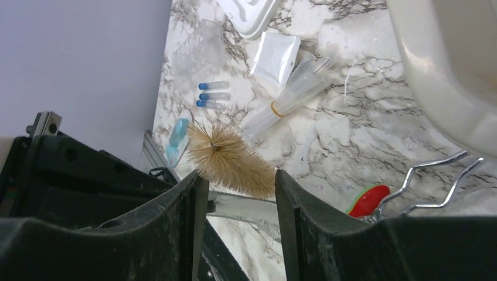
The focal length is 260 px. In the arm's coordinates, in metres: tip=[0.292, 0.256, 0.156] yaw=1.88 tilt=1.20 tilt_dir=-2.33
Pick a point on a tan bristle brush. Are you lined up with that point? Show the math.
Tan bristle brush: at (232, 166)
Going straight down, the gripper lands at: (364, 168)
Offset right in the picture ≈ -0.011 m
Offset up in the picture ≈ 0.005 m
Picture right, in the arm's axes = (cos(yaw), sin(yaw)) = (cos(1.88), sin(1.88)) = (-0.304, 0.953)
Picture up, in the arm's axes = (-sin(yaw), cos(yaw)) = (-0.953, -0.304)
Move = offset right · picture right + offset up · picture up = -0.011 · (-0.304, 0.953) + 0.005 · (-0.953, -0.304) = (-0.001, -0.012) m
Target = tip + move = (0.292, 0.256) + (-0.001, -0.012) = (0.291, 0.244) m
Length of the move = √((-0.001)² + (-0.012)²) = 0.012 m
Lined up (within 0.02 m)? 0.012 < 0.02, so yes
